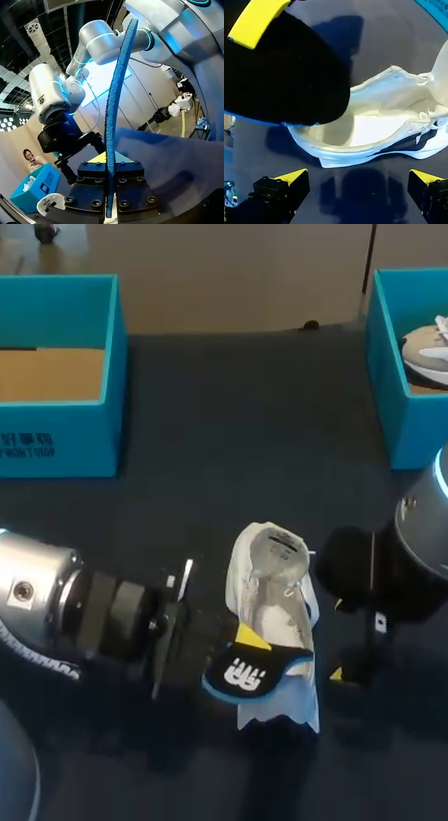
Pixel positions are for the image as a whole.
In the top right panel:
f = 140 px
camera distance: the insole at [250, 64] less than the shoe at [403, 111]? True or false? True
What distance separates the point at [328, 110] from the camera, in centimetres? 10.2 centimetres
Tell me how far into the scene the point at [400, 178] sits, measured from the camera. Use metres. 0.181 metres
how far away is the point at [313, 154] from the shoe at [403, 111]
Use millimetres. 138 millimetres
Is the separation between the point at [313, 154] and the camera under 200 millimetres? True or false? True
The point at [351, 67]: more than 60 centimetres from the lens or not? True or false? False
